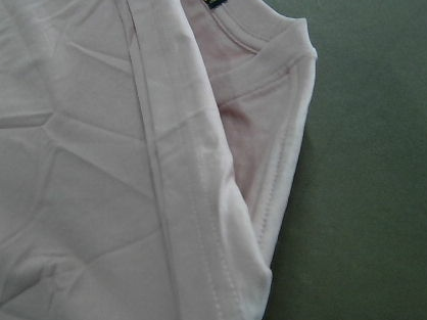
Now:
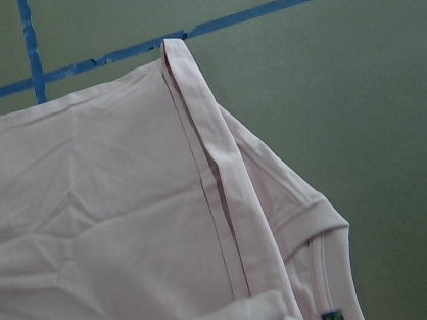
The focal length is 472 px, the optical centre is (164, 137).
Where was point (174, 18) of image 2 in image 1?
out of view
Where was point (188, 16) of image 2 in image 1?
out of view
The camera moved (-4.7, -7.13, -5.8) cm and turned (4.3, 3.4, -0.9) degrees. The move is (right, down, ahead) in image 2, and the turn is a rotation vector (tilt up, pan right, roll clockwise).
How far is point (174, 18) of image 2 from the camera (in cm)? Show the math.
In image 1: out of view, so can't triangulate
Estimated depth ≈ 39.7 cm
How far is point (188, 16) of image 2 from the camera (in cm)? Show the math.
In image 1: out of view, so can't triangulate
Estimated depth ≈ 39.6 cm
